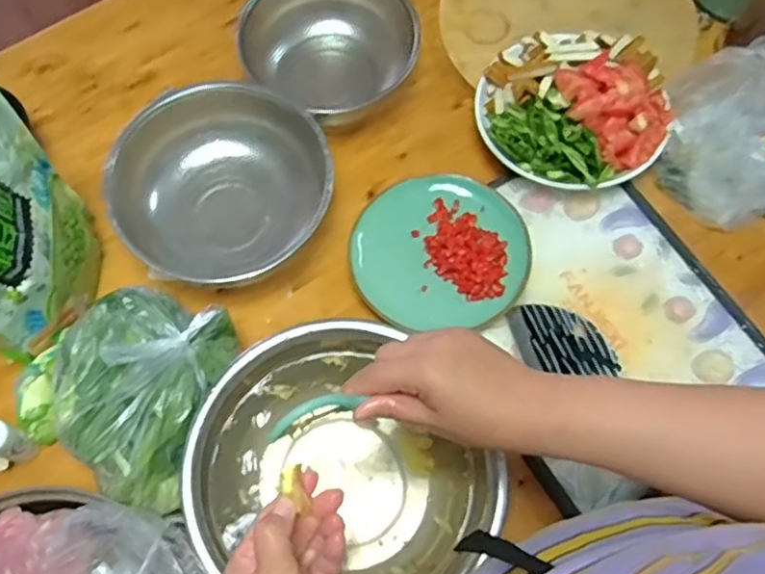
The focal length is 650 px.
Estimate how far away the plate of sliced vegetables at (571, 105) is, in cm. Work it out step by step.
Edges: (473, 113), (671, 113)
True size ≈ 22.6 cm
Size in pixels = 671 − 473 = 198 px
Distance = focal length × true size ÷ size in pixels = 650 × 22.6 ÷ 198 = 74.2 cm
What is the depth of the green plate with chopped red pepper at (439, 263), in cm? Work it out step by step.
Edges: (348, 253), (531, 253)
True size ≈ 20.4 cm
Size in pixels = 531 − 348 = 183 px
Distance = focal length × true size ÷ size in pixels = 650 × 20.4 ÷ 183 = 72.5 cm
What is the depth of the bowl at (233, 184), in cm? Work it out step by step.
Edges: (103, 184), (334, 184)
True size ≈ 26.5 cm
Size in pixels = 334 − 103 = 231 px
Distance = focal length × true size ÷ size in pixels = 650 × 26.5 ÷ 231 = 74.6 cm
